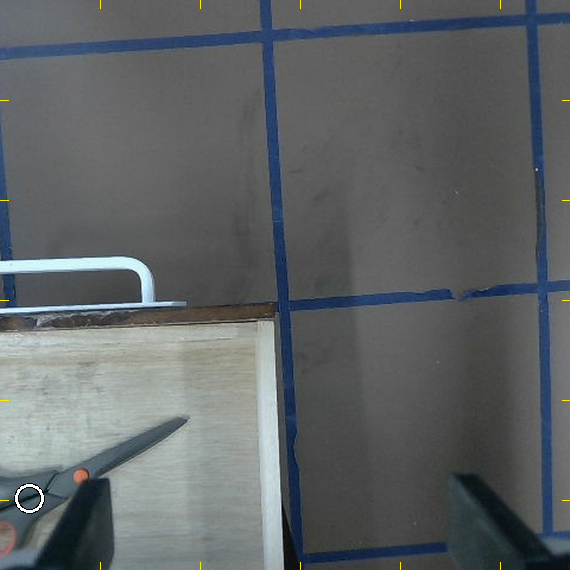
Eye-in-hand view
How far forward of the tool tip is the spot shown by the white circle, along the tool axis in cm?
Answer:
around 20.8 cm
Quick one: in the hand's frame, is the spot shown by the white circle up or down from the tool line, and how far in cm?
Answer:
10.7 cm down
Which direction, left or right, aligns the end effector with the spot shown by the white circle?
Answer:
left
